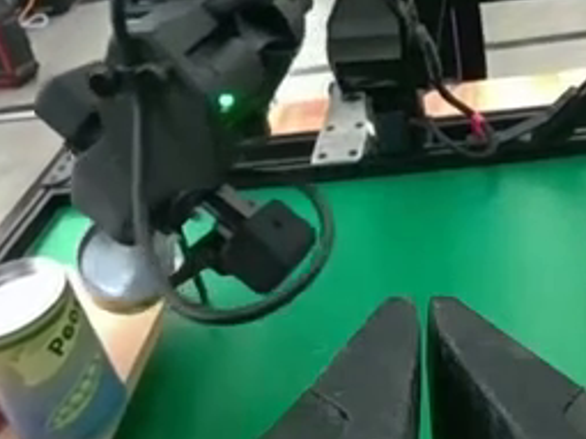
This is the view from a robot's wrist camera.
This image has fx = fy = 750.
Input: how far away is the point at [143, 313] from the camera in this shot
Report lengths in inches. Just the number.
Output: 21.4
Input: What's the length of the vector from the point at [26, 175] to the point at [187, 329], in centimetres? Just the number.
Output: 246.9
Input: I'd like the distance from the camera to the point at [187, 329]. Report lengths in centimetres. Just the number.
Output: 58.6
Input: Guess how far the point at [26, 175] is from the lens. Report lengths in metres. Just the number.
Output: 2.868
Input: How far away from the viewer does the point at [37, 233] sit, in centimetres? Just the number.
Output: 74.6
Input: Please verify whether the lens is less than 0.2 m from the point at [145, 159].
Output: No
